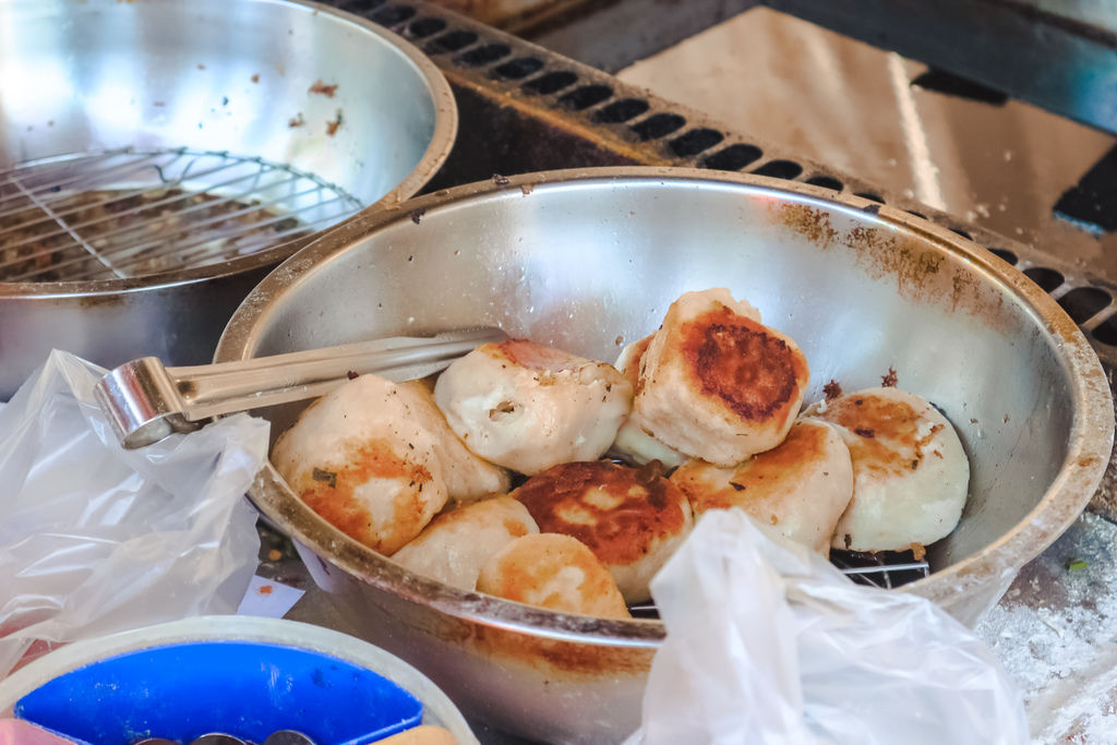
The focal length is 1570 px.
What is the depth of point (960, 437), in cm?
72.7
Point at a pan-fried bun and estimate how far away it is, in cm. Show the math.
Pixel: (532, 405)
Edge pixels: (434, 396), (626, 413)
Size in the image = sqrt((626 - 434)^2 + (413 - 396)^2) = 193 px
Physical size: about 8.6 cm
Distance = focal length * physical size / size in the image = 1570 * 8.6 / 193 = 70.0 cm
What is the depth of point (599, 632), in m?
0.54
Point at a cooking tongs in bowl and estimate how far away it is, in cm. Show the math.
Pixel: (262, 381)
Edge pixels: (104, 408), (506, 337)
Size in the image = sqrt((506 - 104)^2 + (408 - 337)^2) = 408 px
Physical size: about 16.8 cm
Distance = focal length * physical size / size in the image = 1570 * 16.8 / 408 = 64.6 cm
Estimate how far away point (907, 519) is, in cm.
68.6
